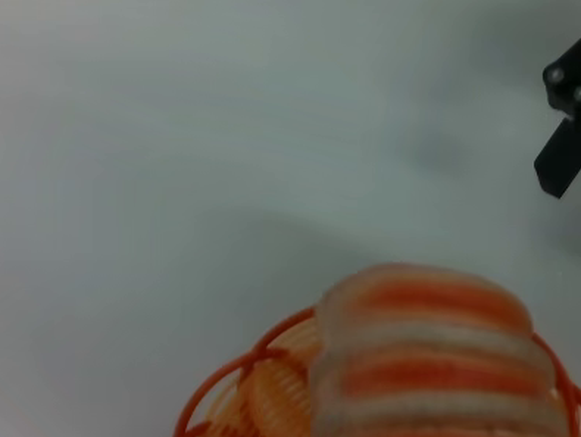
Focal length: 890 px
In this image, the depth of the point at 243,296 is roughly thirty-two centimetres.
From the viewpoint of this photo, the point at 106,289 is thirty-two centimetres away.
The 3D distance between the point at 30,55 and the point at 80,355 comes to fourteen centimetres.
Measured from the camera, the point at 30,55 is thirty-eight centimetres away.
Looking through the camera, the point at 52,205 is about thirty-four centimetres away.
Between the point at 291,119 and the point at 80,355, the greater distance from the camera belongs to the point at 291,119.
